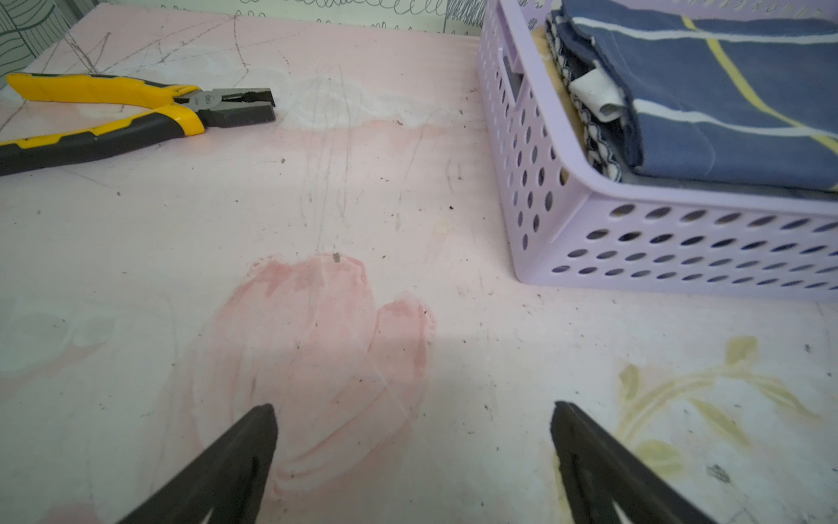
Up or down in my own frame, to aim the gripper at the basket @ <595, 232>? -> In gripper coordinates, pointing straight at the basket @ <595, 232> requires the gripper to move up.
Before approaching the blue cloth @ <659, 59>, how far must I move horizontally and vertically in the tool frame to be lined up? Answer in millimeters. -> Move the gripper 164 mm right and 109 mm up.
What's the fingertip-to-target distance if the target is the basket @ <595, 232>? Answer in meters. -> roughly 0.105 m
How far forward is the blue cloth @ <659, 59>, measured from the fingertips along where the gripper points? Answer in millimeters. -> Roughly 169 mm.
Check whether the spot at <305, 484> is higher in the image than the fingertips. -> No.
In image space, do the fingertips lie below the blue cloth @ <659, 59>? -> Yes.
